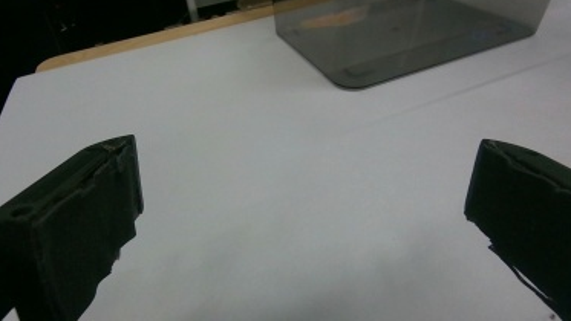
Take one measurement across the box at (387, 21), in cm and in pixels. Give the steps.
Real size ≈ 25.2 cm
Edge pixels: (276, 21), (539, 21)
Size in pixels = 539 − 276 = 263 px
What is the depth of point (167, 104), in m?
0.289
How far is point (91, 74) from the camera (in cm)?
35.0
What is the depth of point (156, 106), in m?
0.289
